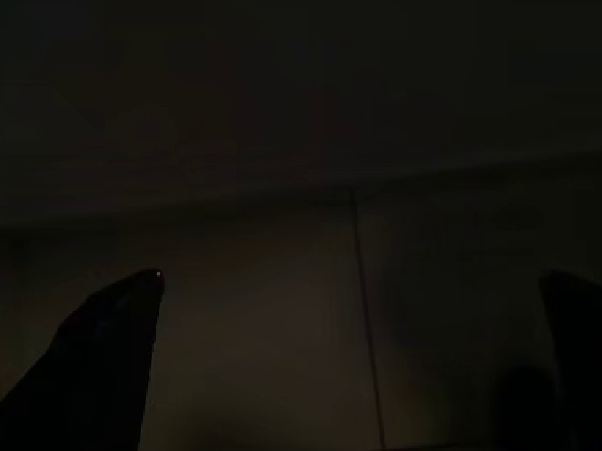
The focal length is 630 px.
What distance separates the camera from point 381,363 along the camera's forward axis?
2.108 ft

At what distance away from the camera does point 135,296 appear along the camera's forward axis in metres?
0.096

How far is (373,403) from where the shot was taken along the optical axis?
0.640 meters

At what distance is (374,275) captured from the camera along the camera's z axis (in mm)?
655

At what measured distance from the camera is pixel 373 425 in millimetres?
637
